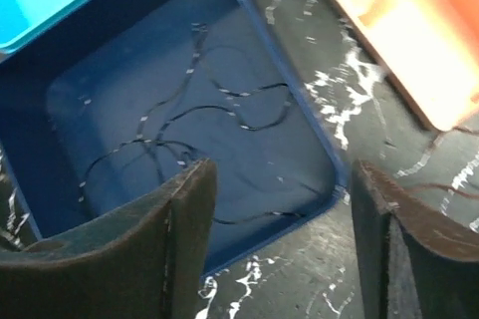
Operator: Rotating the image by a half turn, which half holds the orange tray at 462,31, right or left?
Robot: Left.
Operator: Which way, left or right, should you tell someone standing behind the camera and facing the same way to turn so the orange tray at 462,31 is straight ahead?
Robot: Right.
